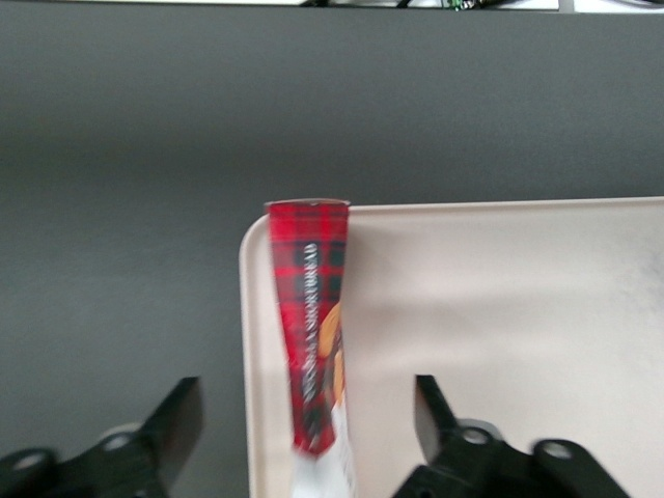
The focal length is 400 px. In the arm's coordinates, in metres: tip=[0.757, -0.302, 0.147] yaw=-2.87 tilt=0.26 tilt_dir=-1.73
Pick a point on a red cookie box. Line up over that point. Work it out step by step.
Red cookie box: at (312, 332)
Going straight down, the gripper lands at: (303, 372)
Offset right in the picture: about 0.005 m
Offset up in the picture: about 0.017 m
Picture right, in the arm's axes = (cos(yaw), sin(yaw)) = (cos(-2.87), sin(-2.87)) = (-0.963, -0.268)
Picture up, in the arm's axes = (-sin(yaw), cos(yaw)) = (0.268, -0.963)
Move = offset right * picture right + offset up * picture up = 0.005 * (-0.963, -0.268) + 0.017 * (0.268, -0.963) = (0.000, -0.018) m
Goal = tip + move = (0.757, -0.302) + (0.000, -0.018) = (0.757, -0.320) m
Distance to move = sqrt(0.000^2 + (-0.018)^2) = 0.018 m
Lined up before the move (within 0.02 m)? 0.018 < 0.02, so yes
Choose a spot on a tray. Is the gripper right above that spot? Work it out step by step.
Tray: at (498, 312)
Going straight down, the gripper lands at: (303, 372)
Offset right in the picture: about 0.153 m
Offset up in the picture: about 0.015 m
Picture right, in the arm's axes = (cos(yaw), sin(yaw)) = (cos(-2.87), sin(-2.87)) = (-0.963, -0.268)
Picture up, in the arm's axes = (-sin(yaw), cos(yaw)) = (0.268, -0.963)
Move = offset right * picture right + offset up * picture up = 0.153 * (-0.963, -0.268) + 0.015 * (0.268, -0.963) = (-0.143, -0.055) m
Goal = tip + move = (0.757, -0.302) + (-0.143, -0.055) = (0.614, -0.357) m
Distance to move = sqrt((-0.143)^2 + (-0.055)^2) = 0.153 m
Lined up (within 0.02 m)? 0.153 >= 0.02, so no
